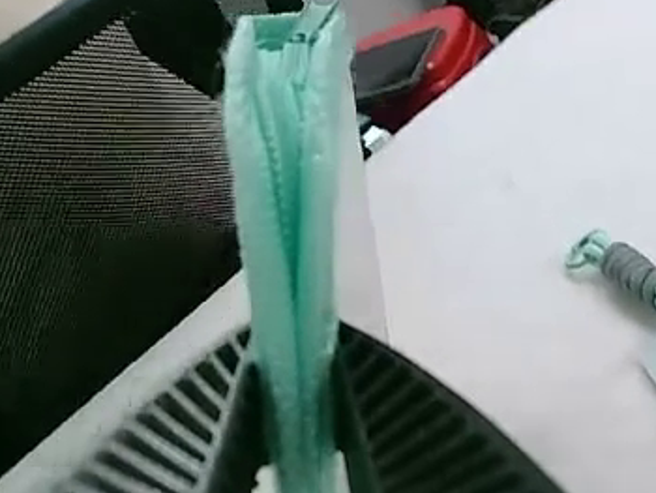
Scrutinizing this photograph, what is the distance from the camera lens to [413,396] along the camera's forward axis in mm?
111

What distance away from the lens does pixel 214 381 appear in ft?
0.375

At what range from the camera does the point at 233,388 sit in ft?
0.369

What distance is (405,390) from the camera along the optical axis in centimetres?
11.2

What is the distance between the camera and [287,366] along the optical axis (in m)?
0.118

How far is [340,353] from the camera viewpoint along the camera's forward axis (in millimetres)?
120

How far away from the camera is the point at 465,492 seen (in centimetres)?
9.2

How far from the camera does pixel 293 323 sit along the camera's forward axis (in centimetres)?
11.8
